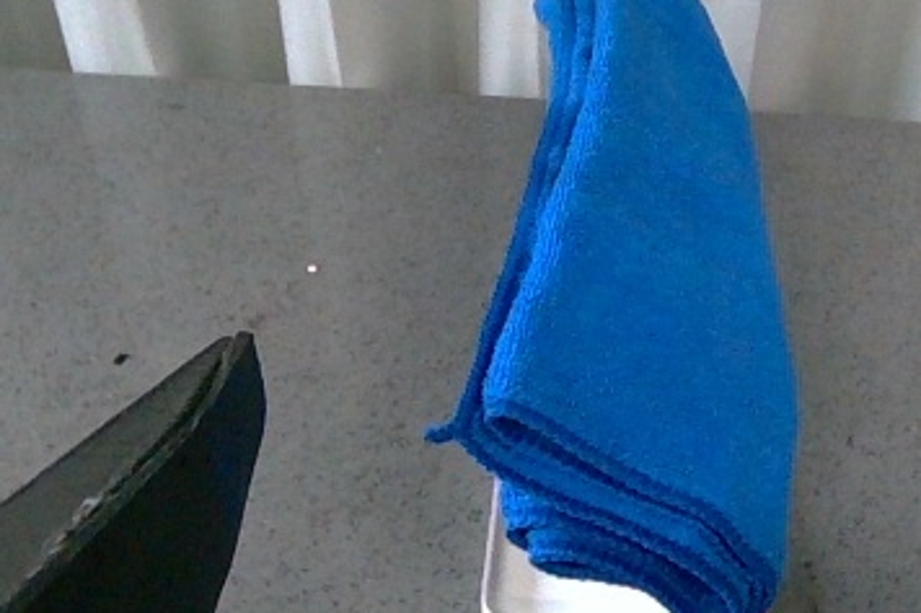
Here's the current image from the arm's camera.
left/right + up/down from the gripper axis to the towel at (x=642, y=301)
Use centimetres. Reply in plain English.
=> In the gripper's frame, pointing the fingers straight at the towel at (x=642, y=301) calls for a shift of 1.2 centimetres to the right and 12.8 centimetres down.
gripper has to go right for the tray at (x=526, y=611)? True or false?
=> False
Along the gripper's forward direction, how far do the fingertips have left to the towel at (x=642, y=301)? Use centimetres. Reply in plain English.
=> Only counting the approach direction, the towel at (x=642, y=301) is forward of the fingertip plane by 17.9 centimetres.
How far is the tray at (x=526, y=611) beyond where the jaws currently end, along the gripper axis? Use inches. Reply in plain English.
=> The along-axis distance from the fingertips to the tray at (x=526, y=611) works out to 6.7 inches.
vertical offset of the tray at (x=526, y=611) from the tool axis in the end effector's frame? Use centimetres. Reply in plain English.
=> The gripper's vertical error to the tray at (x=526, y=611), expressed in its own frame, is 26.6 centimetres down.
